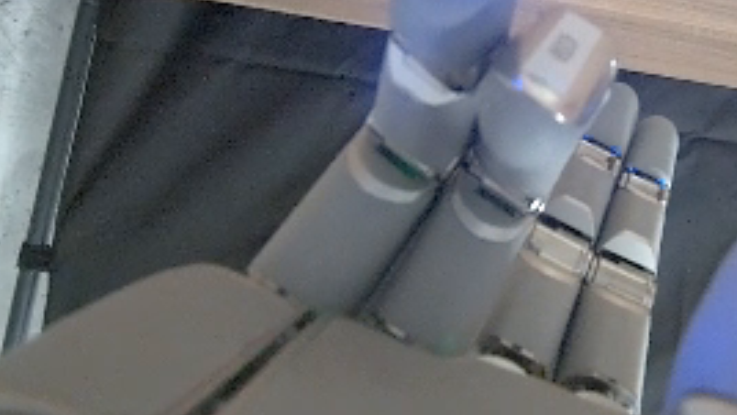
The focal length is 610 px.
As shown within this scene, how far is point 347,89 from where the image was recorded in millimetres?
677

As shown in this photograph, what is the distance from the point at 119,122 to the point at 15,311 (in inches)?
8.29

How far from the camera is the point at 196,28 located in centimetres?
71.5

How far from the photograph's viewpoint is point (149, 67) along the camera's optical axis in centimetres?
72.9

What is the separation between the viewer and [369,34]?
0.669 metres

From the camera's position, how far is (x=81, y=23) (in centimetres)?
74.6

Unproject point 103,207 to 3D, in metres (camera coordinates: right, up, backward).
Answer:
(-0.259, 0.000, -0.744)

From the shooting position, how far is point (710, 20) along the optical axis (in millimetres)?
406

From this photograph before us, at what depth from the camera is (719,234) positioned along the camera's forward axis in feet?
1.931

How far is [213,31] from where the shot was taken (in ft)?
2.333

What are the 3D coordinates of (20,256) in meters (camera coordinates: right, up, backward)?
(-0.337, -0.048, -0.759)

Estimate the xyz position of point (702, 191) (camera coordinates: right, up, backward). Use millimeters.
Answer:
(359, 17, -592)

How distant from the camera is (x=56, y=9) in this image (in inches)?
29.64
